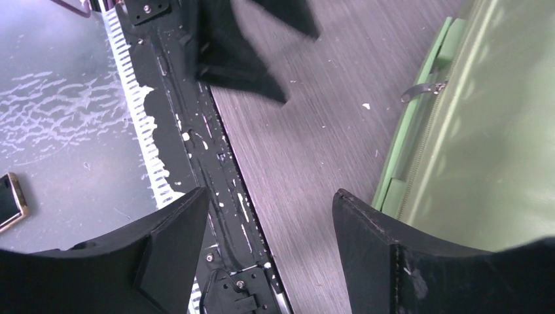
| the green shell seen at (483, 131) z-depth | 16.8 cm. |
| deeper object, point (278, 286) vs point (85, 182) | Point (85, 182). |
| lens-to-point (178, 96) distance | 42.4 cm. |
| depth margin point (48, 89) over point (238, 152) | 7.0 cm. |
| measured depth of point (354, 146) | 37.1 cm. |
